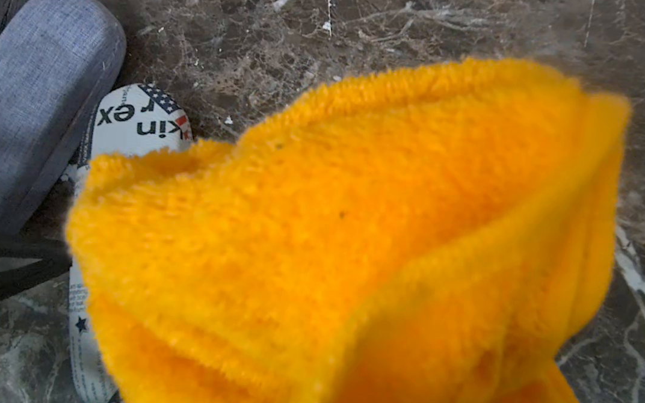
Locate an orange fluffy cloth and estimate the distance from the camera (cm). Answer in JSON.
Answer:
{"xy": [342, 257], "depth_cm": 6.5}

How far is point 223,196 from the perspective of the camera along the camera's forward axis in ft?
0.23

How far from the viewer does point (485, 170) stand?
0.214ft

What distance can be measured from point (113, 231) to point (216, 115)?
184mm

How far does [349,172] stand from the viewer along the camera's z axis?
66 millimetres

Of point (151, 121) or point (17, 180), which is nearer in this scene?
point (151, 121)

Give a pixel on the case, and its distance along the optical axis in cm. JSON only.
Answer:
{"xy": [135, 119], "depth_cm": 23.2}

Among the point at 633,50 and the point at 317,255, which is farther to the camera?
the point at 633,50

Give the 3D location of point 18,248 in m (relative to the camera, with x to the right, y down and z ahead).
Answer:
(-0.161, 0.023, 0.250)

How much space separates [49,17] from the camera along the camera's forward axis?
0.857ft

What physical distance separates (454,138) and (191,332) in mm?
57

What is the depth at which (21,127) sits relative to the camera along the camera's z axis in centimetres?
26.2

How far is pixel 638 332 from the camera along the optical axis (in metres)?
0.17

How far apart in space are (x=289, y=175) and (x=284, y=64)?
0.19 m

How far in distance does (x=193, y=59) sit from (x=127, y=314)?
21.0 centimetres

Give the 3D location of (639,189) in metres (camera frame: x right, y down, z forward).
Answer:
(0.149, -0.005, 0.169)

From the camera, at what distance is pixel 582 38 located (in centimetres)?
18.4

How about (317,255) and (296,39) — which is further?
(296,39)

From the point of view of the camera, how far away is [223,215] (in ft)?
0.23
